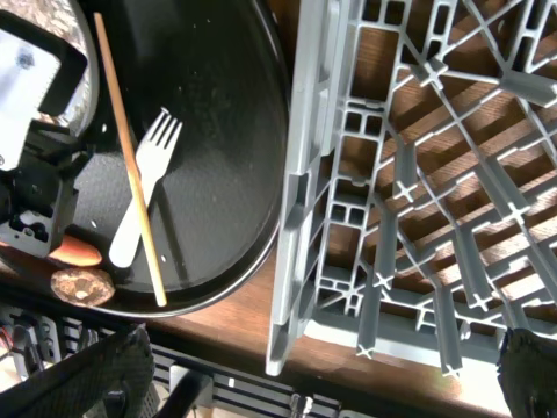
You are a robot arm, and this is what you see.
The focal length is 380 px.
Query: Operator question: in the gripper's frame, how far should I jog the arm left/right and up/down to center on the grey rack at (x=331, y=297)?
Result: right 3 mm, down 125 mm
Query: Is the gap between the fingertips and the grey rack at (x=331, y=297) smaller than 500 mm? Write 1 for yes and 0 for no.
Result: 1
